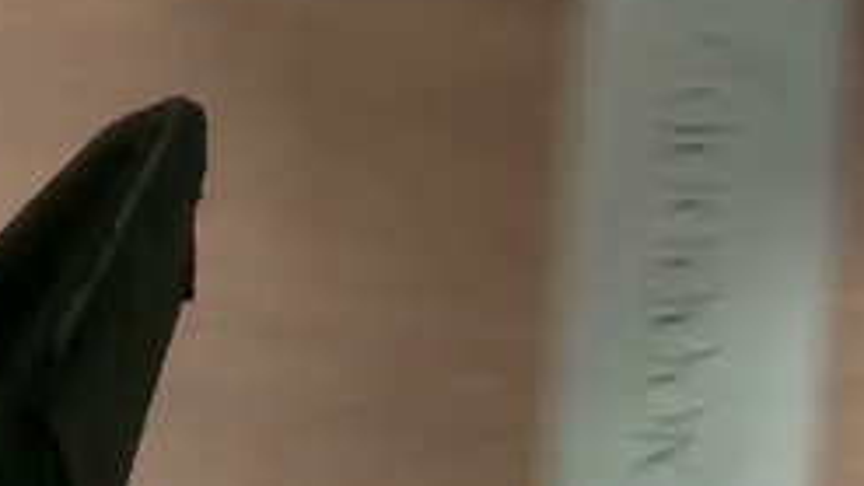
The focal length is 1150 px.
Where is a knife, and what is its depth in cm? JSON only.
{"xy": [697, 351], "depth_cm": 19.2}
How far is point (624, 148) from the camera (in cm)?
19.8
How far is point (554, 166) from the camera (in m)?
0.21
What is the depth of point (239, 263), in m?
0.20
